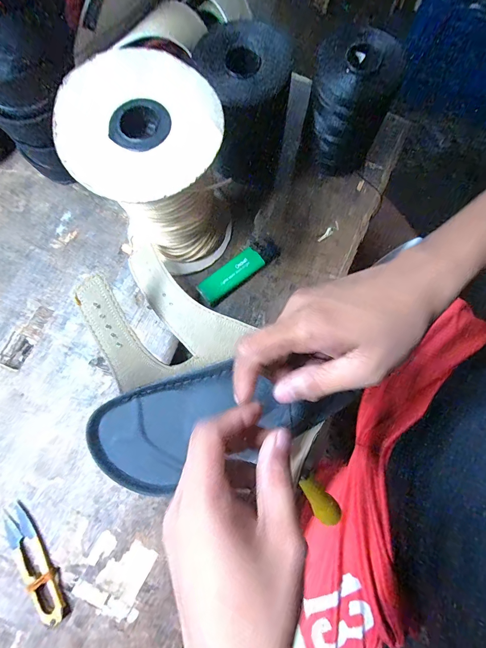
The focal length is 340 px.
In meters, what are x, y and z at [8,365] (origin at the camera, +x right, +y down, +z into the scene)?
(-0.227, 0.040, 0.333)

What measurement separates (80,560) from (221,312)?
25.2cm

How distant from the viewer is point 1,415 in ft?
1.049

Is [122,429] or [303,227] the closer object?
[122,429]

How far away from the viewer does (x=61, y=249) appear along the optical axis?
34.9cm

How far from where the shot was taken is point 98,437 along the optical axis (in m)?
0.305

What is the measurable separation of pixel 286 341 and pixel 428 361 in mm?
297

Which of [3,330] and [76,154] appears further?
[3,330]

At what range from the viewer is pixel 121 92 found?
0.217 meters

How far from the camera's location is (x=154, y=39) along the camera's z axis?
0.880ft

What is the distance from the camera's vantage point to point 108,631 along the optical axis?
0.290m

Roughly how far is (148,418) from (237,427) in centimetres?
13.1

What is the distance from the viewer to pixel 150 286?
0.941 feet

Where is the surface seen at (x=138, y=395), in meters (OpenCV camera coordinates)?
(-0.094, 0.065, 0.311)

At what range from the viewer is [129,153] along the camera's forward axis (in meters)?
0.211

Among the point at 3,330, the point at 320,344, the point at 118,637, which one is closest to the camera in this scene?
the point at 320,344

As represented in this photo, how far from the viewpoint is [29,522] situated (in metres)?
0.306

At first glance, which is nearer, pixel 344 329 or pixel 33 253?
pixel 344 329

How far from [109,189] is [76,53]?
0.138 meters

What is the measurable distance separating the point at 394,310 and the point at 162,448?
0.220 m

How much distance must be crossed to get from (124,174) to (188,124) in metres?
0.051

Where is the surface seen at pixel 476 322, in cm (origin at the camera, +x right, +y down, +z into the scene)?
(25.6, -0.2, 37.6)

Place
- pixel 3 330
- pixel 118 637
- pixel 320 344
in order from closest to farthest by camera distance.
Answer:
1. pixel 320 344
2. pixel 118 637
3. pixel 3 330
